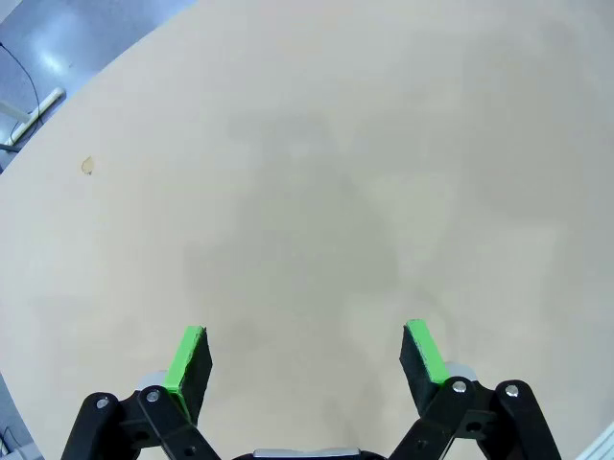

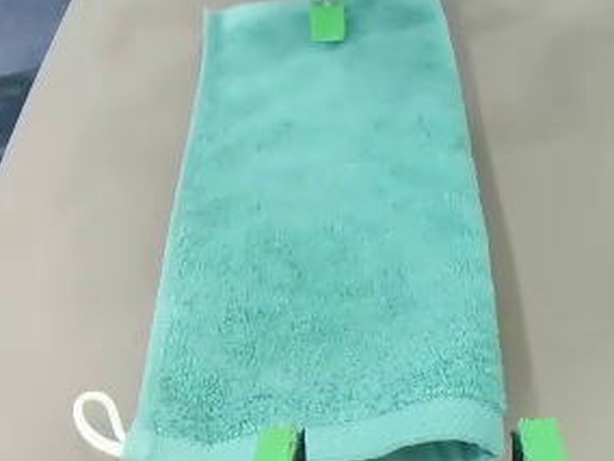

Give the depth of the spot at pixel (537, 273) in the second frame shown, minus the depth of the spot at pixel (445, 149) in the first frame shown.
4.4 inches

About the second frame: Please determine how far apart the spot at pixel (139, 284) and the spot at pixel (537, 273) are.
8.3 inches

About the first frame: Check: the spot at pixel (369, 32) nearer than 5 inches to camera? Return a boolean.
False

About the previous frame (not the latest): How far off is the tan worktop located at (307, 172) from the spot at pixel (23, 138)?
75.1 inches

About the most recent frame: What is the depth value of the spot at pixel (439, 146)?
16.9 inches

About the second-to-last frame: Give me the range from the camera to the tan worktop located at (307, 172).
10.4 inches

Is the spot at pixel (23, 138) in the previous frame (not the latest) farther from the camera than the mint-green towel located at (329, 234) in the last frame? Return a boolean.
True

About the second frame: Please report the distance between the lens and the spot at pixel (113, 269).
17.1 inches

